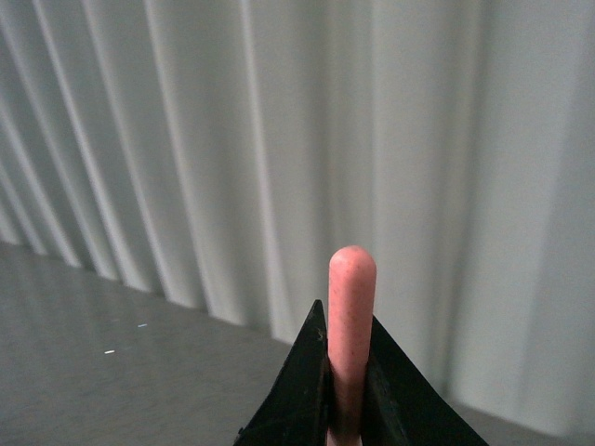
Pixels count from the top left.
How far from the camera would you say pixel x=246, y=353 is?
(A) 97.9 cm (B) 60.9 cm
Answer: B
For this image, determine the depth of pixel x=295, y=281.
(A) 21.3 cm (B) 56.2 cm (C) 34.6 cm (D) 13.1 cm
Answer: B
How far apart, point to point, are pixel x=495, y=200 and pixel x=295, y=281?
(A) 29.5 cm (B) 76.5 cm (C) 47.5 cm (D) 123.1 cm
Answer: A
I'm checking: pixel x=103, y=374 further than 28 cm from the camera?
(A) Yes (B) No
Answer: A
